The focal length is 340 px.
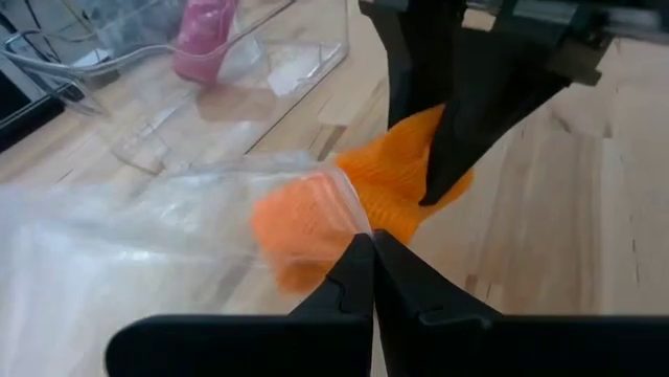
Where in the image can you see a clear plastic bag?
[136,230]

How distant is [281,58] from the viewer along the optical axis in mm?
398

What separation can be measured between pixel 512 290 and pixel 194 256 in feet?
0.605

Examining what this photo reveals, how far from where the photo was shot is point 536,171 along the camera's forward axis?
217 mm

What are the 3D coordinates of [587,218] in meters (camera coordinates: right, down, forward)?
(0.141, 0.015, 0.188)

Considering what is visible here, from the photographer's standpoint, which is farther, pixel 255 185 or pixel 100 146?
pixel 100 146

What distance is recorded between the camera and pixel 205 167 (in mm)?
276

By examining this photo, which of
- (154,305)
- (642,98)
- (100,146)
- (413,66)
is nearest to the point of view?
(413,66)

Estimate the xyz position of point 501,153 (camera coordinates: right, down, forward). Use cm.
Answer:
(11.3, -2.6, 23.3)

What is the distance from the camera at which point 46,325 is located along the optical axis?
200 millimetres

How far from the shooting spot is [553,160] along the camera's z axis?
0.220 m

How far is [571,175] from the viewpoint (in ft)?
0.688

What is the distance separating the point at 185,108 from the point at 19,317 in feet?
0.743

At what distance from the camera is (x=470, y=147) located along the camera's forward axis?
13.3 cm

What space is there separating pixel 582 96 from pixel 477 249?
16.8 centimetres

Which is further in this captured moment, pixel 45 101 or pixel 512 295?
pixel 45 101

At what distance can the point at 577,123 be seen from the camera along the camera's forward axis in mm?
240

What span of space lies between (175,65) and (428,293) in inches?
14.84
